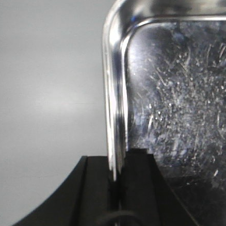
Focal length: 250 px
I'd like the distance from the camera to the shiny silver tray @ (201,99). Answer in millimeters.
140

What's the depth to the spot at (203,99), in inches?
5.5

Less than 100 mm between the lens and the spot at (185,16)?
Nope

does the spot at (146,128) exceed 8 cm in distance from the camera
Yep

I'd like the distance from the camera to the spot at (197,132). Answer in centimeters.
14.0

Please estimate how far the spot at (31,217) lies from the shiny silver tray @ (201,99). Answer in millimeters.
105

